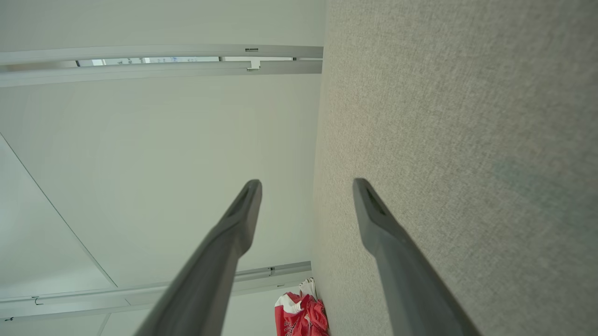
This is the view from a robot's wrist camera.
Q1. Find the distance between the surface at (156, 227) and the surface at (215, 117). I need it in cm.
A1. 55.1 cm

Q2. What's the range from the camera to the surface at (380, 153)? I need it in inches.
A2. 8.0 in

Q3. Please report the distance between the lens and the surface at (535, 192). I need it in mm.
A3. 94 mm

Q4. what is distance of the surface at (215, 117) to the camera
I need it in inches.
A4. 29.1 in

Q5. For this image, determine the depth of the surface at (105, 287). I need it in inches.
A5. 41.3 in

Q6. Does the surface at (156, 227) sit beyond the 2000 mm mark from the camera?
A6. no

